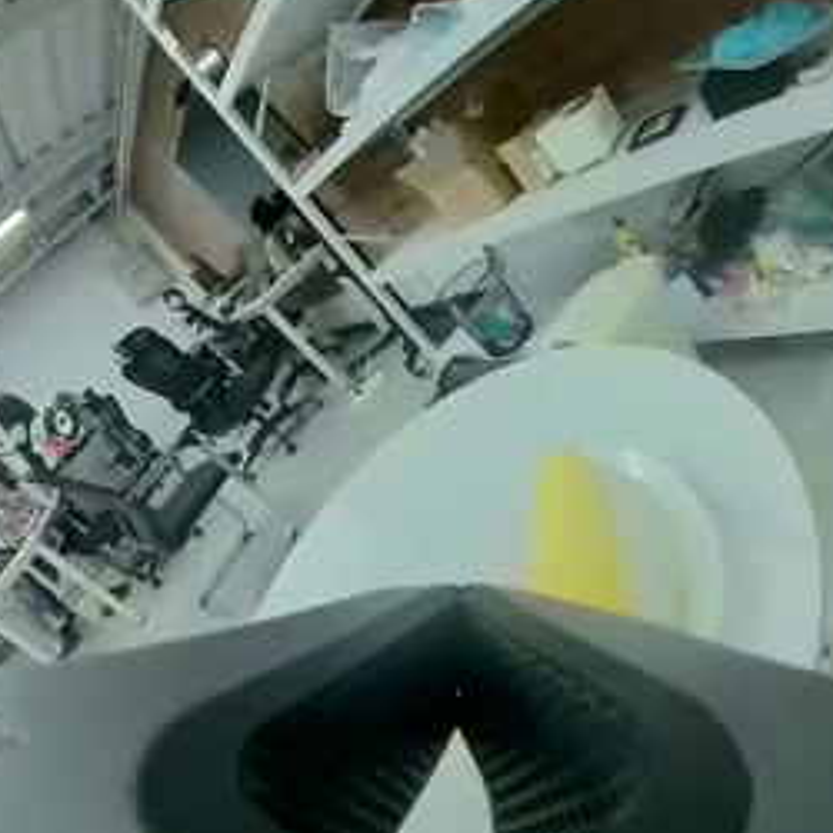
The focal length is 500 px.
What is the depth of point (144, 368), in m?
2.465
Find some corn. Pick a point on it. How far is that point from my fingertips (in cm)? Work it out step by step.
Where the fingertips would meet: pixel (434, 581), depth ≈ 10.7 cm
Corn: pixel (578, 521), depth ≈ 27.0 cm
Ahead = object depth - fingertip depth = 27.0 - 10.7 = 16.3 cm
Right of the fingertips ≈ 7.0 cm
Down from the fingertips ≈ 4.6 cm
Total distance = sqrt(ahead^2 + right^2 + down^2) = sqrt(16.3^2 + 7.0^2 + 4.6^2) = 18.3 cm
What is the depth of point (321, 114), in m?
2.175
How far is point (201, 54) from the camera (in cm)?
153.9
